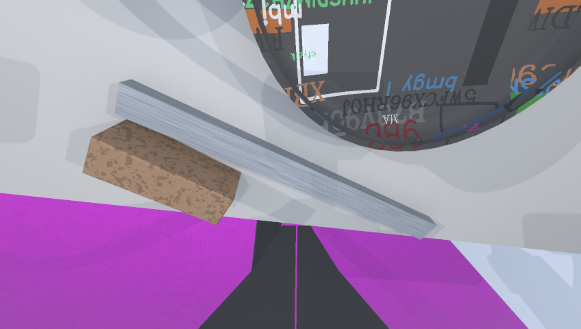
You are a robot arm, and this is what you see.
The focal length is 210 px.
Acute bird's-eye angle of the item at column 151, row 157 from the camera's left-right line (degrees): 34°
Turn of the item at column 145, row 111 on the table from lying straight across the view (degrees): 29°
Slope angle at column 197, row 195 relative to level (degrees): 0°
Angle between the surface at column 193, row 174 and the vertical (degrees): 0°
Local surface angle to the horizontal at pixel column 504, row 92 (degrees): 29°
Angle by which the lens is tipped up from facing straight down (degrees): 30°
